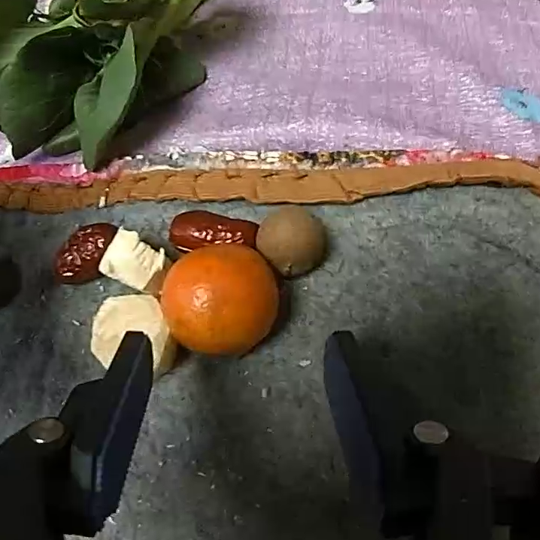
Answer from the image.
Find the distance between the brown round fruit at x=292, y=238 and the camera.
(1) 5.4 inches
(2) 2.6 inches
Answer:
1
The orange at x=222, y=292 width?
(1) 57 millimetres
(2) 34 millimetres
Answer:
2
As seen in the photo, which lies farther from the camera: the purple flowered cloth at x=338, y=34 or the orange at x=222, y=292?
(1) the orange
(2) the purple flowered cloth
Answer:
2
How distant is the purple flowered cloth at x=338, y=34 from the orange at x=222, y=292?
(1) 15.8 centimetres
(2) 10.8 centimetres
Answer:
1
